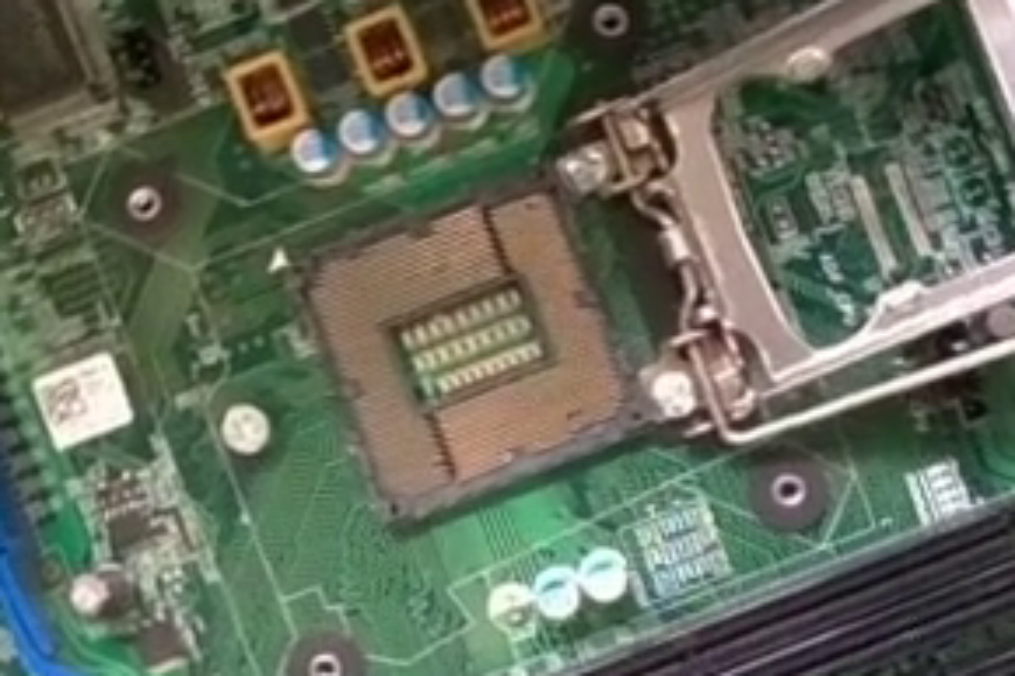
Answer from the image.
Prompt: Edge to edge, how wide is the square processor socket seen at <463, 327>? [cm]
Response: 4.0 cm or so.

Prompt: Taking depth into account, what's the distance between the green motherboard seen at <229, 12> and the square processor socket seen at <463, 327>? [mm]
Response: It's about 59 mm.

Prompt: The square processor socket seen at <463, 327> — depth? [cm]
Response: Depth: 20.7 cm.

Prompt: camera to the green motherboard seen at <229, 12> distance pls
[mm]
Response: 207 mm or so.

